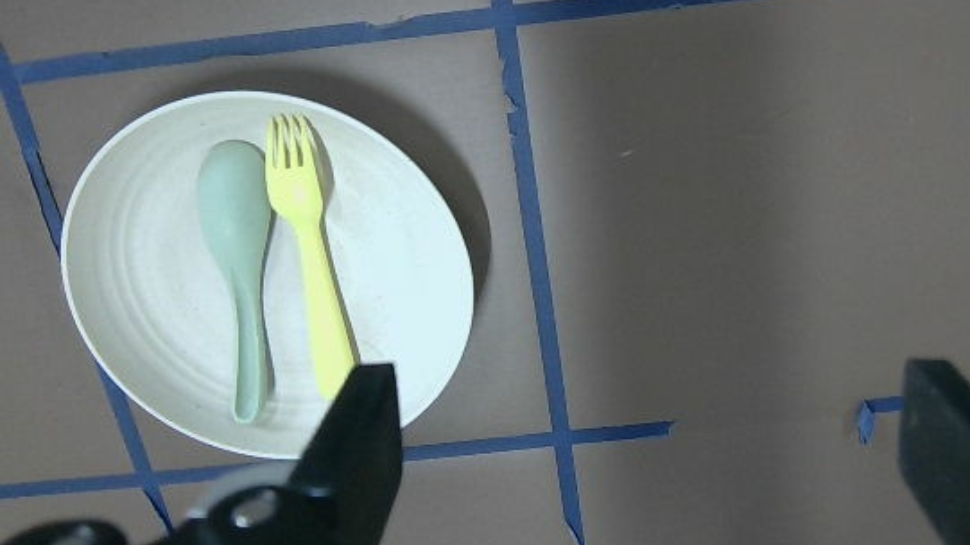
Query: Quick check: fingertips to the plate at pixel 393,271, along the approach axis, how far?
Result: 10.3 inches
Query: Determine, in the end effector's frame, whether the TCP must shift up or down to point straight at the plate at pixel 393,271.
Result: down
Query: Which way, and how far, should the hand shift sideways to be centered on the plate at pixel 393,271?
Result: 4.6 inches left
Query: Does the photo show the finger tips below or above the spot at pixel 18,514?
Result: above
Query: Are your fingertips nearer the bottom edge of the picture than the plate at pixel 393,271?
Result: yes
